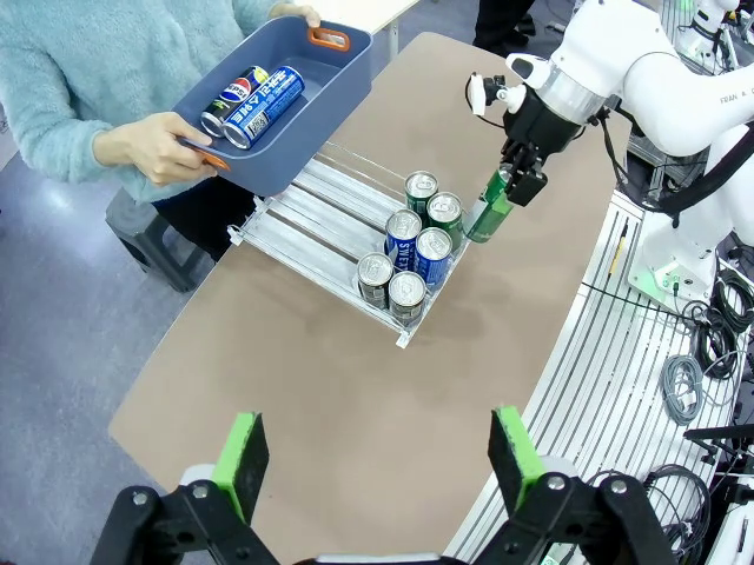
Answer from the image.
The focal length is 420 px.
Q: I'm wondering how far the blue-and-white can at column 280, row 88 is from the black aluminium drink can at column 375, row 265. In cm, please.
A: Estimated: 29.2 centimetres.
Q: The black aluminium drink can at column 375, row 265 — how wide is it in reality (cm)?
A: roughly 4.3 centimetres
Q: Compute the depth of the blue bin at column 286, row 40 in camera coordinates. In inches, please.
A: Close to 24.0 inches.
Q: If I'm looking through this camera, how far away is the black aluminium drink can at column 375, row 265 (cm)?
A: 60.2 centimetres or so.
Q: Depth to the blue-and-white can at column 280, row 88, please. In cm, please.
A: Somewhere near 55.4 centimetres.
